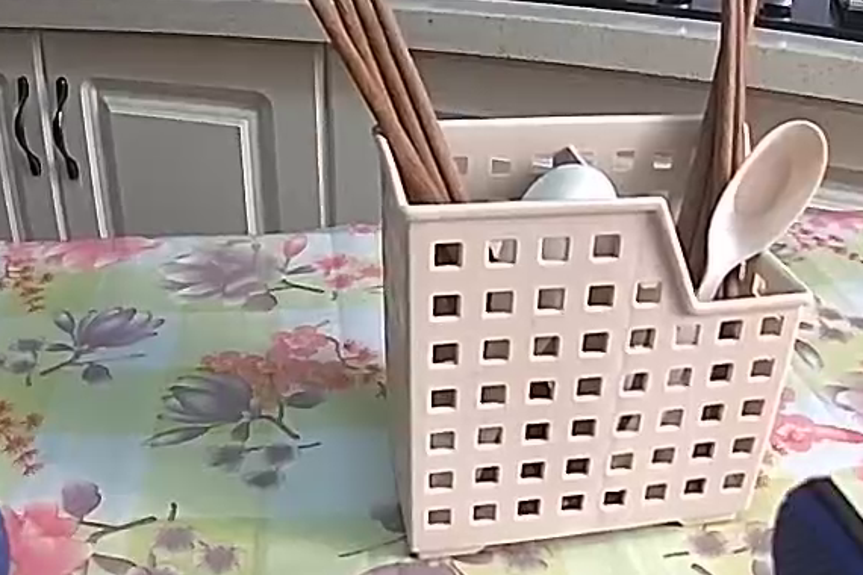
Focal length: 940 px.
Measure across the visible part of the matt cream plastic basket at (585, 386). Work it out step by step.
Physical size ≈ 16.0 cm
Edge pixels: (588, 117), (610, 528)
Size in the image = √((610 - 588)² + (528 - 117)²) = 412 px
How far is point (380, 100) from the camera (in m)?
0.34
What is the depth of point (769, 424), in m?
0.33
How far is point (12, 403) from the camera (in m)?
0.44
